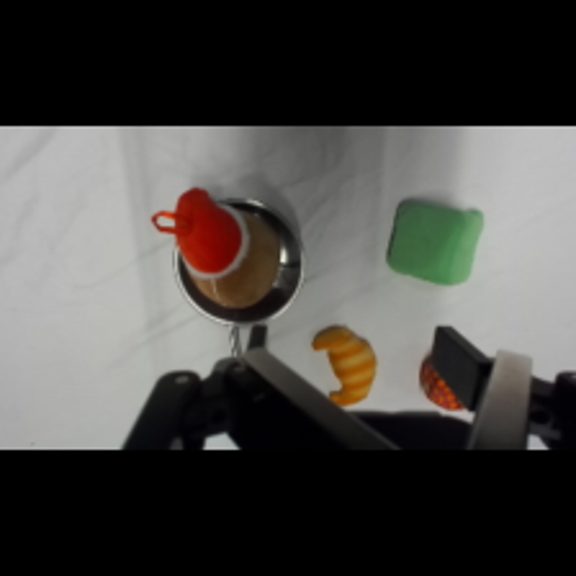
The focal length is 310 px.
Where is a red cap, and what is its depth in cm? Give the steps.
Pixel: (212, 237)
Opposite edges: (180, 200), (235, 265)
Size in pixels = sqrt((235 - 180)^2 + (265 - 200)^2) = 85 px
Real size ≈ 6.7 cm
Distance = focal length * real size / size in pixels = 310 * 6.7 / 85 = 24.4 cm
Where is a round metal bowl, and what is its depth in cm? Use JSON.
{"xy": [289, 284], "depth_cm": 34.3}
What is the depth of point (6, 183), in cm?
32.8
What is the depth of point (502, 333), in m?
0.40
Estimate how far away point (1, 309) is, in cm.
36.6
